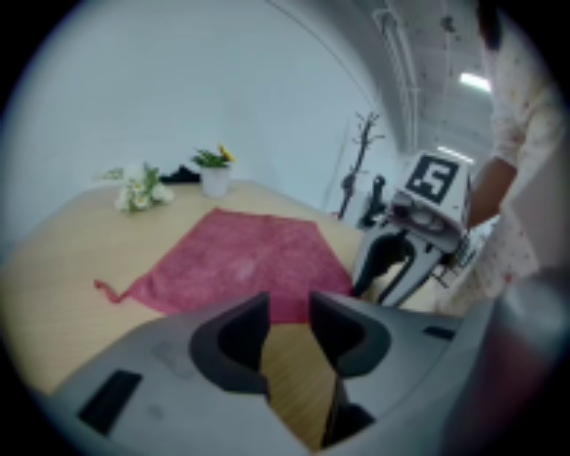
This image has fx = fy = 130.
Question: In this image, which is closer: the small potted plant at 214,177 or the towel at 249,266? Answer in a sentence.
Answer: Of the small potted plant at 214,177 and the towel at 249,266, nearest the camera position is the towel.

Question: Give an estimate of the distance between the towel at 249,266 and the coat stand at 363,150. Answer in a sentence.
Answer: The distance from the towel at 249,266 to the coat stand at 363,150 is 1.681 metres.

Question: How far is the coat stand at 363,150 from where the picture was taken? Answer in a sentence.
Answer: The coat stand at 363,150 appears at a camera distance of 1.265 metres.

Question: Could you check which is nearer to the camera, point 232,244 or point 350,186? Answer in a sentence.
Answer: The nearer to the camera, of point 232,244 and point 350,186, is point 232,244.

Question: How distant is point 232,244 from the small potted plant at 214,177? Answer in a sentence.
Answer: Measured point to point, the small potted plant at 214,177 and point 232,244 are 0.276 metres apart.

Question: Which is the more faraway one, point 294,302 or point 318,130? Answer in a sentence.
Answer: Of point 294,302 and point 318,130, the camera is farther from point 318,130.

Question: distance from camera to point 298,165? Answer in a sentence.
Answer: Measured from the camera, point 298,165 is 1.092 metres away.

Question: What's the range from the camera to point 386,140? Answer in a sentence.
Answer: The camera is separated from point 386,140 by 2.069 metres.

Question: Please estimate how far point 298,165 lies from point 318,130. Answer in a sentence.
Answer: The Euclidean distance from point 298,165 to point 318,130 measures 0.384 metres.

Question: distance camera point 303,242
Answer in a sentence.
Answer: The range from the camera to point 303,242 is 0.265 metres.

